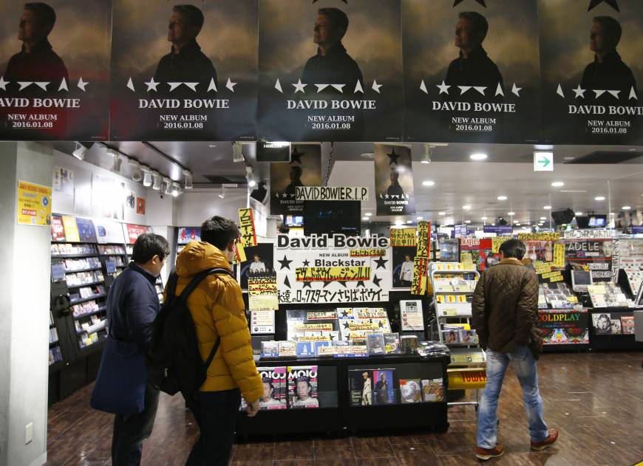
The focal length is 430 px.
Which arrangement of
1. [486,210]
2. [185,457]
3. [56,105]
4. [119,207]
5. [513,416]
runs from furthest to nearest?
[486,210] > [119,207] > [513,416] > [185,457] > [56,105]

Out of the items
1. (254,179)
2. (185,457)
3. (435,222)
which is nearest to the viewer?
(185,457)

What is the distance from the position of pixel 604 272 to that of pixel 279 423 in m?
7.16

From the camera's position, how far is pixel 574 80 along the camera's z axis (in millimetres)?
2803

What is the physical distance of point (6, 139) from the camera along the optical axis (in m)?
2.60

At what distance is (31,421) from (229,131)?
282 centimetres

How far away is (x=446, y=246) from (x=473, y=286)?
13.7 feet

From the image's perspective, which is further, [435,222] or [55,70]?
[435,222]

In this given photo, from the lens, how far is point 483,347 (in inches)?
145

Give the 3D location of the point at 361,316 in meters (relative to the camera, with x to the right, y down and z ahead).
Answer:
(0.42, 0.88, 4.57)

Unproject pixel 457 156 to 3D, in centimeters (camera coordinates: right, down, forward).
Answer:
(211, -119, 674)

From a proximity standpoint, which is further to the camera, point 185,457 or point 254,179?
point 254,179

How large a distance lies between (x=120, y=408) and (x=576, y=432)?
13.2 feet

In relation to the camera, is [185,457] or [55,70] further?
[185,457]

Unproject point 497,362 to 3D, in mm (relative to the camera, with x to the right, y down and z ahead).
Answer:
(1440, 1057, 3543)

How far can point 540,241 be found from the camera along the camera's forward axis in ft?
25.4

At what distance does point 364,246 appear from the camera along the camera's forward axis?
4719mm

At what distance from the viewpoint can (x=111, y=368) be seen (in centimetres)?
258

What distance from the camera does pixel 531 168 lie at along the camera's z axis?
7.99 metres

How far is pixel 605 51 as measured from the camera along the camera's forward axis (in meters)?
2.85

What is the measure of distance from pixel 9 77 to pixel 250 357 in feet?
7.31

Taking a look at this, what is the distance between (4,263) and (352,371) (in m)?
2.94

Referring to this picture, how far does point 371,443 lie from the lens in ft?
12.8
